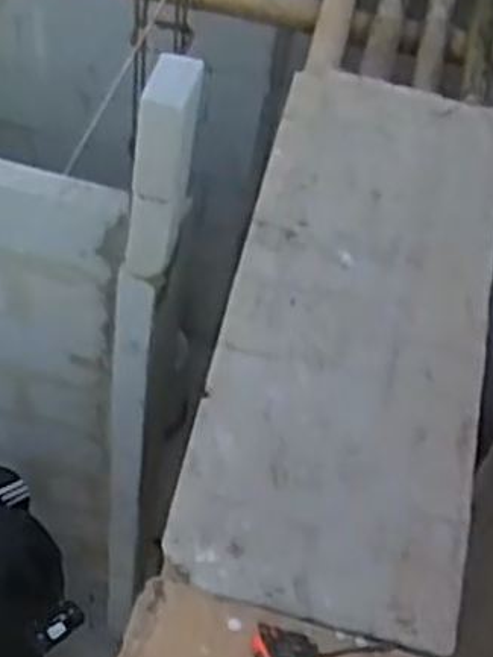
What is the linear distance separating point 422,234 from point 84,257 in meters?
0.741

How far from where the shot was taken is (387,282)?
192.3 cm

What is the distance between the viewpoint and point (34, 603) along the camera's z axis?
1922 mm

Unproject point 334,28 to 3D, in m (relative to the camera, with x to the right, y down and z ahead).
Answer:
(0.199, -0.684, 2.510)

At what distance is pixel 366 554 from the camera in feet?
5.062

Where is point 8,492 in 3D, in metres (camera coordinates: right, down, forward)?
(-0.501, 0.344, 2.129)

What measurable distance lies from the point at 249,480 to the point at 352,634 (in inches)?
11.11

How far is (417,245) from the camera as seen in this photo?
198.9 cm

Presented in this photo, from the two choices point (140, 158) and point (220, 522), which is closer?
point (220, 522)

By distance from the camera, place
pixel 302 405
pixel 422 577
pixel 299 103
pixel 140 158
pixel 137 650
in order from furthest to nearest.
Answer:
1. pixel 299 103
2. pixel 140 158
3. pixel 302 405
4. pixel 422 577
5. pixel 137 650

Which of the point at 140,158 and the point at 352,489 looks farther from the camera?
the point at 140,158

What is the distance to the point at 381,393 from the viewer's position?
5.722ft

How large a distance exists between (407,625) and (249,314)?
1.995 feet

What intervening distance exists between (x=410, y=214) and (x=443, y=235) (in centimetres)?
8.5

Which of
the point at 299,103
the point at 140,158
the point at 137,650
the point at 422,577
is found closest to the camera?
the point at 137,650

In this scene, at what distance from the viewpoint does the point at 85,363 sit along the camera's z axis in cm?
264.7

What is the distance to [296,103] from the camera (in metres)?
2.241

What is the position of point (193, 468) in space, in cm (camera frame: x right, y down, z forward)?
(-8.2, 21.6, 158.3)

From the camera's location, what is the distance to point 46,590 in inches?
76.87

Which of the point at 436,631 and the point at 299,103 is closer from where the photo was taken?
the point at 436,631

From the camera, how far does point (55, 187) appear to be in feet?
7.141

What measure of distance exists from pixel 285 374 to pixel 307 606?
41.8 cm

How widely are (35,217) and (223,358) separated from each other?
0.708m
